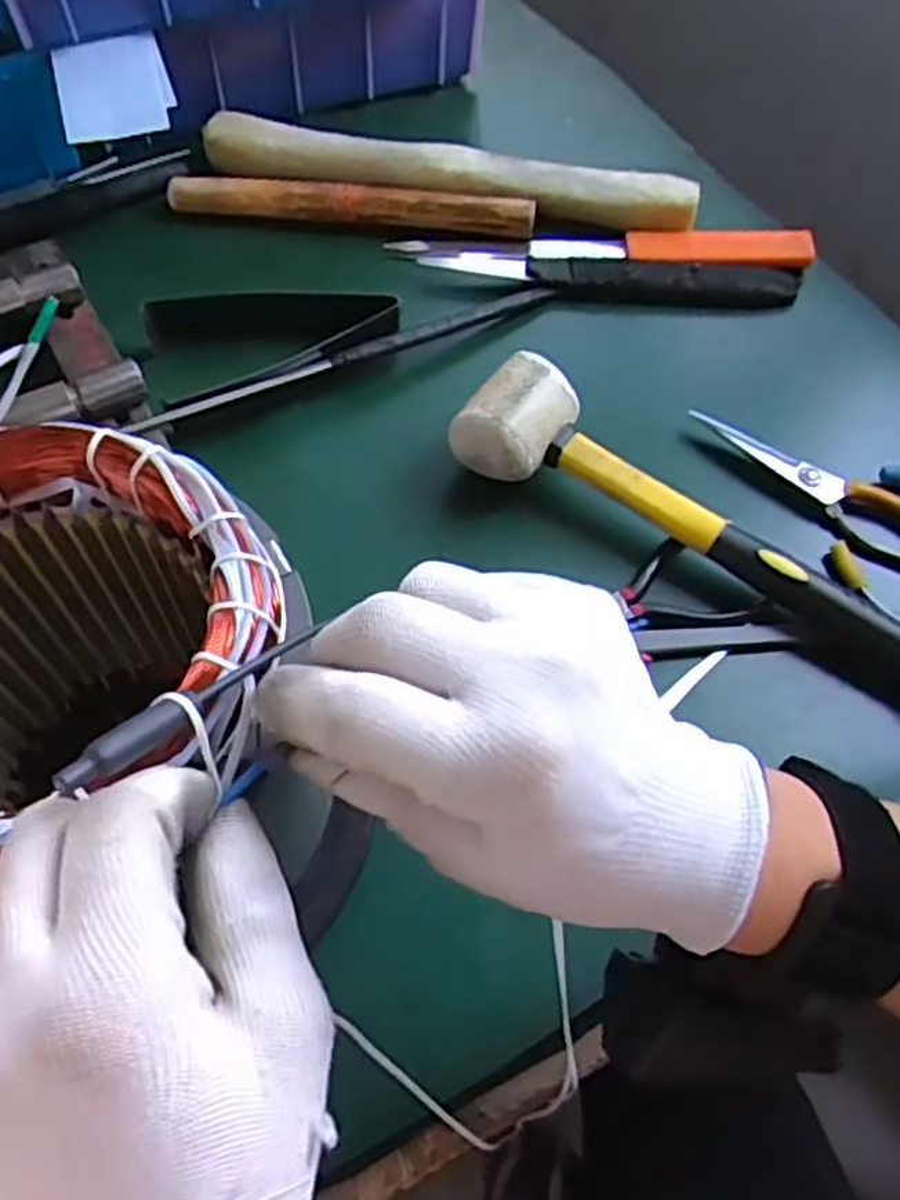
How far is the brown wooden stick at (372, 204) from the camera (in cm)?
56.5
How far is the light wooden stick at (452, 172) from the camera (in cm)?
56.7
